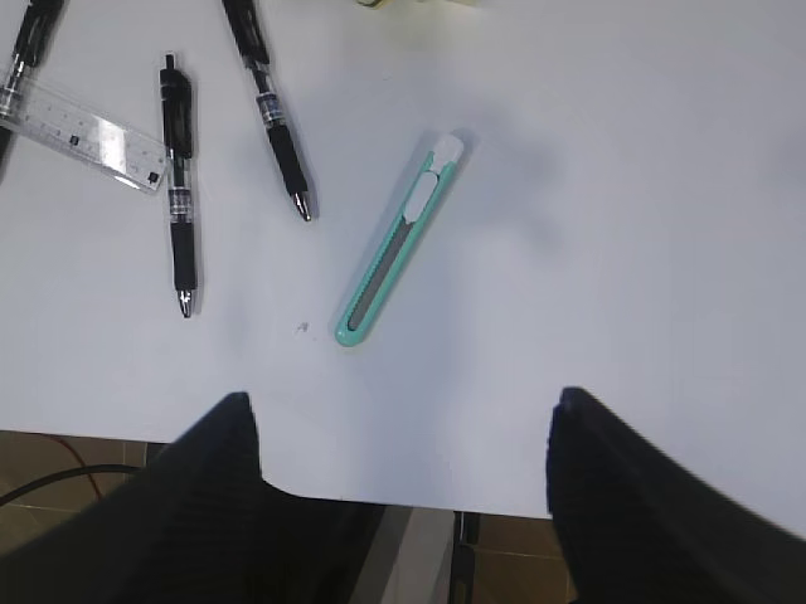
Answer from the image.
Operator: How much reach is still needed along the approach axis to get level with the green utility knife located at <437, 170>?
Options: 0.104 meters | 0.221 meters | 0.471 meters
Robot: 0.221 meters
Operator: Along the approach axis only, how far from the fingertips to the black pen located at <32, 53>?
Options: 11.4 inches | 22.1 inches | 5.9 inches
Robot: 11.4 inches
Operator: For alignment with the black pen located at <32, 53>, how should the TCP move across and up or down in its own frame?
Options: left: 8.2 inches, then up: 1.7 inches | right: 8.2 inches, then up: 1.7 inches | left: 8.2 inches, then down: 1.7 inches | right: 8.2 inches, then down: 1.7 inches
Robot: left: 8.2 inches, then up: 1.7 inches
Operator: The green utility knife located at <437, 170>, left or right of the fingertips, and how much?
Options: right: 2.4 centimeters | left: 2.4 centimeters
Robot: right: 2.4 centimeters
